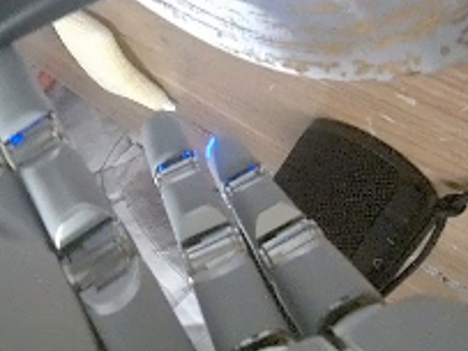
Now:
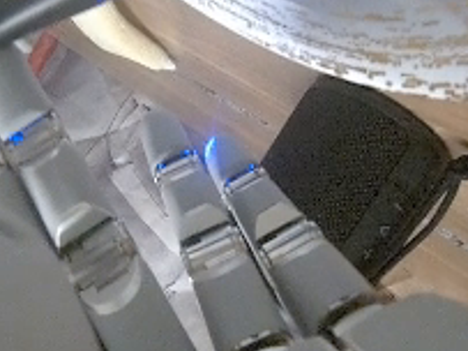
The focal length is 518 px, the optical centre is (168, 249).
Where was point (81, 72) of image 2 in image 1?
[77, 111]
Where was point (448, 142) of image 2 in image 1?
[434, 182]
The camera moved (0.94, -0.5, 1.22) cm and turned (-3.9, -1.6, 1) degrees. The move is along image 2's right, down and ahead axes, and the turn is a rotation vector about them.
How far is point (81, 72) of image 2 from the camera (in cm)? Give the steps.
Match in image 1: (77, 111)
Lens distortion: small, but non-square pixels can throw off triangulation
Depth by eye ≈ 83.6 cm
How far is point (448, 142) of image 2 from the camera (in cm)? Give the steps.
Match in image 1: (434, 182)
Lens distortion: small, but non-square pixels can throw off triangulation
Depth by eye ≈ 21.6 cm
